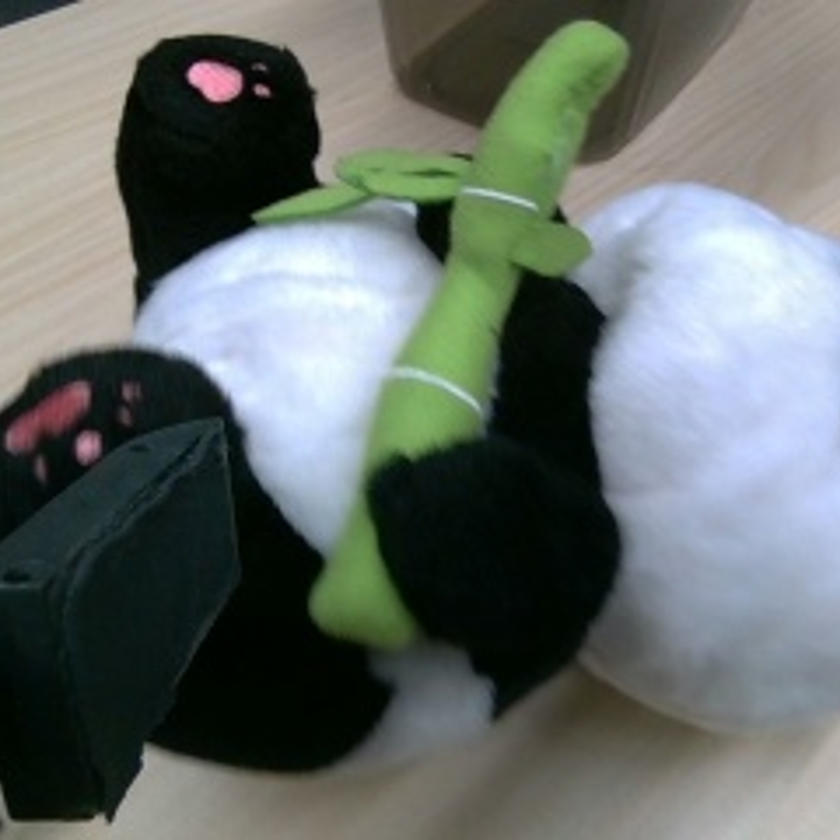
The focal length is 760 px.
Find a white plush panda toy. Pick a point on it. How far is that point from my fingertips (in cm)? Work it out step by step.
Where the fingertips would meet: at (547, 470), depth ≈ 11.4 cm
White plush panda toy: at (785, 341), depth ≈ 14.7 cm
Forward = object depth - fingertip depth = 14.7 - 11.4 = 3.3 cm
Right of the fingertips ≈ 4.9 cm
Down from the fingertips ≈ -2.3 cm
Distance = √(forward² + right² + down²) = √(3.3² + 4.9² + (-2.3)²) = 6.3 cm
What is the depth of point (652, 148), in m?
0.358
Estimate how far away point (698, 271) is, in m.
0.154
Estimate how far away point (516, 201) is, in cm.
14.2
